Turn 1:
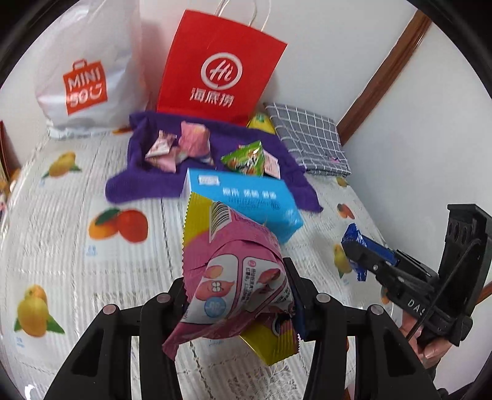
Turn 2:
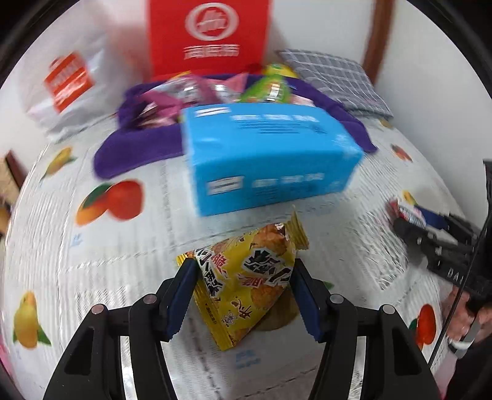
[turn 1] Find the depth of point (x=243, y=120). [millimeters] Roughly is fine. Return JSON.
{"value_mm": 423}
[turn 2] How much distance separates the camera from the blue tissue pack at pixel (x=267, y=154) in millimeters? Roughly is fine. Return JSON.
{"value_mm": 118}
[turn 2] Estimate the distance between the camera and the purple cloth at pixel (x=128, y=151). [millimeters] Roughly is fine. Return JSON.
{"value_mm": 162}
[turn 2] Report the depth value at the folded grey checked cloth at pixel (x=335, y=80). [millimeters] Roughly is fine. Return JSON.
{"value_mm": 354}
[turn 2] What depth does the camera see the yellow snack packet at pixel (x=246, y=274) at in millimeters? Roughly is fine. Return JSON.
{"value_mm": 94}
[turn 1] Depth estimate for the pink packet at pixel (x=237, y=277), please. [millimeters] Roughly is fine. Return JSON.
{"value_mm": 66}
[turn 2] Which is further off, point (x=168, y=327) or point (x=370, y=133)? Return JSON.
{"value": "point (x=370, y=133)"}
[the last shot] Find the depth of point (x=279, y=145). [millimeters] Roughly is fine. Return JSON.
{"value_mm": 120}
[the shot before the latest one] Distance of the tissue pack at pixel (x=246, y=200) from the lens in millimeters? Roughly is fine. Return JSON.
{"value_mm": 231}
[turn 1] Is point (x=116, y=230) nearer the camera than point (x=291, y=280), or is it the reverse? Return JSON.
{"value": "point (x=291, y=280)"}
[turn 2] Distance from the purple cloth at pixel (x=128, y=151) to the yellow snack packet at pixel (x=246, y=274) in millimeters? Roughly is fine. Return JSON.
{"value_mm": 167}
